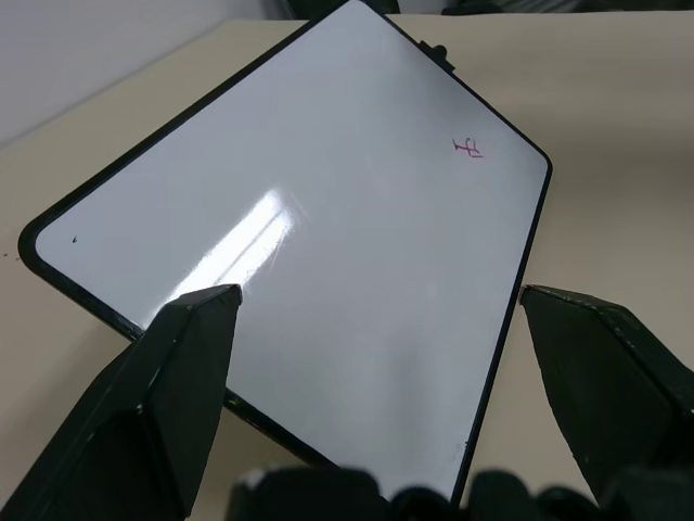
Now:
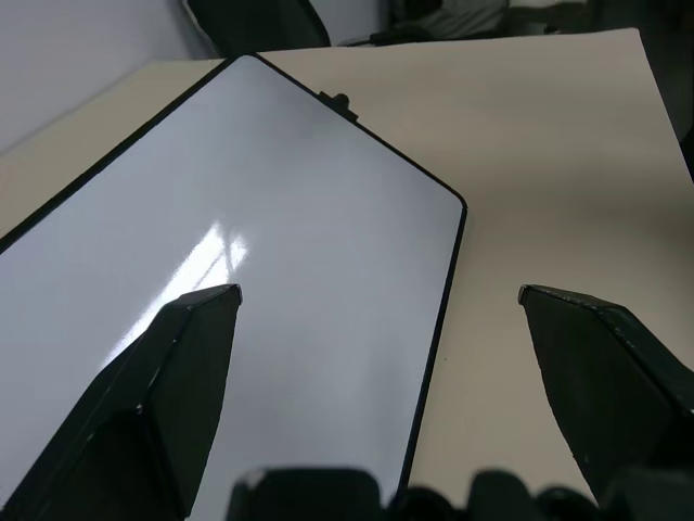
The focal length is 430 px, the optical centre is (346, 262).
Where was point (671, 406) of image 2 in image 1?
on the gripper
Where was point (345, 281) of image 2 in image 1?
[438, 220]
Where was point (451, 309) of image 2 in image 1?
[532, 263]
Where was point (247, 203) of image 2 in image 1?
[354, 137]
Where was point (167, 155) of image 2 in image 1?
[286, 84]
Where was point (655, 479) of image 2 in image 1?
on the gripper
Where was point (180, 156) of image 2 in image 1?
[297, 87]
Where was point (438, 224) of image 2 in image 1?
[523, 183]
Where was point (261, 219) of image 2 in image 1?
[366, 154]
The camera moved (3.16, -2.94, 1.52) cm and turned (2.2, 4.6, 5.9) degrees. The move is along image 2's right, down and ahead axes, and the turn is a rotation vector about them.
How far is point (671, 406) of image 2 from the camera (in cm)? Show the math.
Match in image 1: it moves with the camera, so can't triangulate
Depth ≈ 5.9 cm
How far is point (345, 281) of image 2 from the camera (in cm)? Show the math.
Match in image 1: (438, 220)
Lens distortion: small
Without the rotation = (438, 220) rotated by (-2.2, -4.6, -5.9) degrees = (398, 230)
Parallax in x = 398 − 345 = 53 px
Pixels from centre = 398 − 346 = 52 px
Depth = (focal length × move right − pixels from centre × move ahead) / parallax = (430 × 3.16 − 52 × 1.52) / 53 = (1358.8 − 79.04) / 53 = 1279.76 / 53 = 24.1 cm
